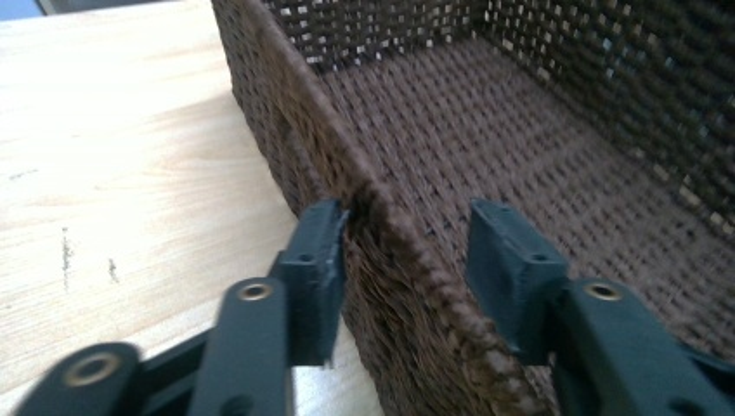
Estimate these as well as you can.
Looking at the spot at pixel [240, 318] and the spot at pixel [487, 39], the camera sits closer to the spot at pixel [240, 318].
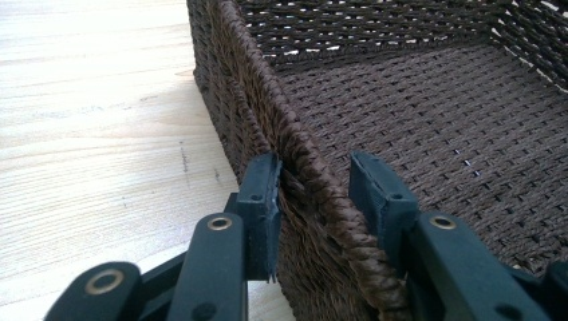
Looking at the spot at pixel [28, 159] and the spot at pixel [166, 100], the camera sits closer to the spot at pixel [28, 159].
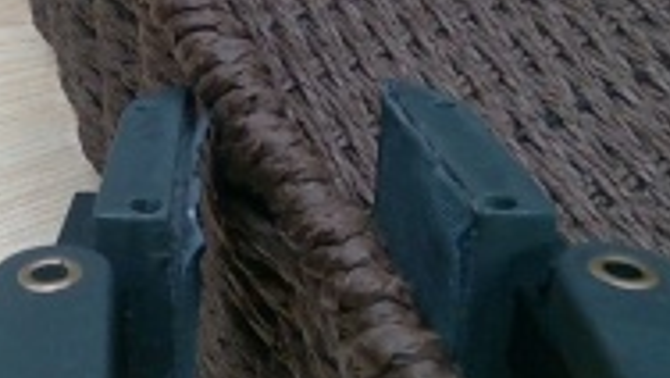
Looking at the spot at pixel [411, 19] and the spot at pixel [83, 333], the camera sits closer to the spot at pixel [83, 333].
